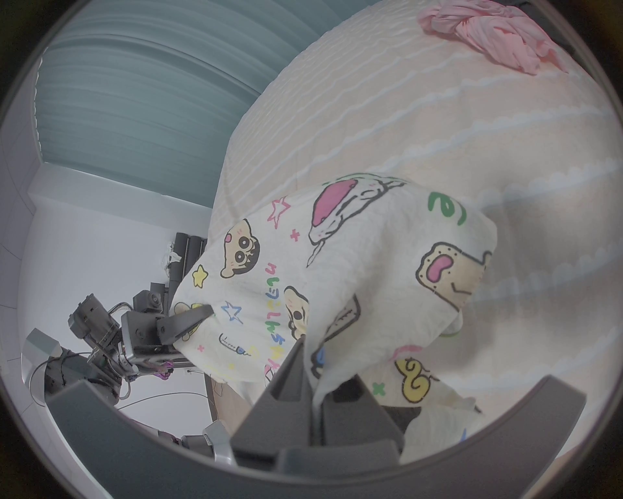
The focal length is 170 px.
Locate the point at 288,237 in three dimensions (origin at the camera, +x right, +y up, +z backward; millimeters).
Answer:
(-16, 9, -118)

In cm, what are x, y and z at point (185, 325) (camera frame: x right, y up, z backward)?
(-12.7, -7.7, -13.8)

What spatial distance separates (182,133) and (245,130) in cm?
92.6

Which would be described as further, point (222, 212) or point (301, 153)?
point (222, 212)

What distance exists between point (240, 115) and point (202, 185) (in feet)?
3.391

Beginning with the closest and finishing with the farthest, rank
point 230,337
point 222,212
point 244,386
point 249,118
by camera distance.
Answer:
1. point 230,337
2. point 244,386
3. point 222,212
4. point 249,118

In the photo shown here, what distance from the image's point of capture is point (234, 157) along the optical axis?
750mm

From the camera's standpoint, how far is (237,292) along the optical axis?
0.460ft

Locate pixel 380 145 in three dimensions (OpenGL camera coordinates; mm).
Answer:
(92, 137, -190)

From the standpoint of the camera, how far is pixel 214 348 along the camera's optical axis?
152mm

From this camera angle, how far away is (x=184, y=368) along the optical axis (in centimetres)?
152.9

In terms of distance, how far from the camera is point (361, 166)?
0.206 metres

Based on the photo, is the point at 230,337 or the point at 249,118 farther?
the point at 249,118

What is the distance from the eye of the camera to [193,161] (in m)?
1.380

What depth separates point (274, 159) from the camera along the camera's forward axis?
0.399 m

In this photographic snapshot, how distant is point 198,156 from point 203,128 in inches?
13.24

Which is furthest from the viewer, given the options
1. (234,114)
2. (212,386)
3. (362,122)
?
(212,386)

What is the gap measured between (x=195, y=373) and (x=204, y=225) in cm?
196.7

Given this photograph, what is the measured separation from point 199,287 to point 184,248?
217.1 cm

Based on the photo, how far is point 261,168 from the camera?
44.1cm

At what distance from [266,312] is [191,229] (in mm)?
2351

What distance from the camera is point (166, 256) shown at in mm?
1673

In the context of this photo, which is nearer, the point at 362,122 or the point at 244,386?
the point at 362,122
